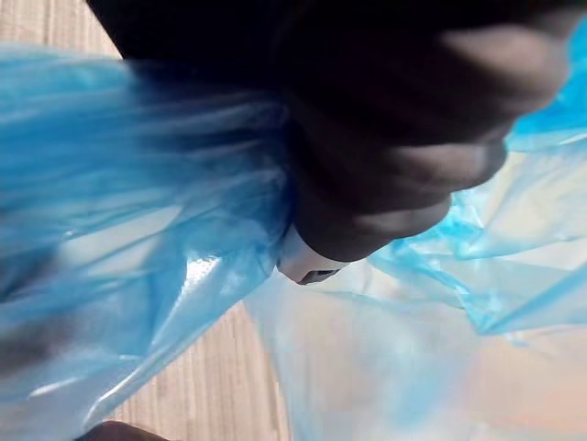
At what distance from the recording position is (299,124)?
63 millimetres

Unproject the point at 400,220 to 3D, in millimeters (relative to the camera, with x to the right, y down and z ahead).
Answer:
(28, -2, 78)

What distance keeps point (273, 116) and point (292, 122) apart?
21 mm

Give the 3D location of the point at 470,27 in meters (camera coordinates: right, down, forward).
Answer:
(0.024, -0.029, 0.040)

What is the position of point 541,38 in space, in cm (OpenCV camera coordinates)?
(3.5, -2.7, 3.9)

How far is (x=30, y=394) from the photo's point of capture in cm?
11.3

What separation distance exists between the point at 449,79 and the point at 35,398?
17.9 centimetres

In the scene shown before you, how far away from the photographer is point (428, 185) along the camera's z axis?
6.1 centimetres

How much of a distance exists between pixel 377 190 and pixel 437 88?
25mm

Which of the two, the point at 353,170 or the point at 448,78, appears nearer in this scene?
the point at 448,78

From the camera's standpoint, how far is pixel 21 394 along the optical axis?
0.368ft

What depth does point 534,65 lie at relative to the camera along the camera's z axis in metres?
0.041

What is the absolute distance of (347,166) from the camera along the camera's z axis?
0.063 m

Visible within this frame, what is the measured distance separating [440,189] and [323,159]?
0.029m

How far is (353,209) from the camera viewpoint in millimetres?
74

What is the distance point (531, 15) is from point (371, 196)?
4.1 cm

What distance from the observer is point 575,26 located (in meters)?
0.047

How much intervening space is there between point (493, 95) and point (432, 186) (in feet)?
0.071

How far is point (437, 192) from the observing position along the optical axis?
0.219 ft
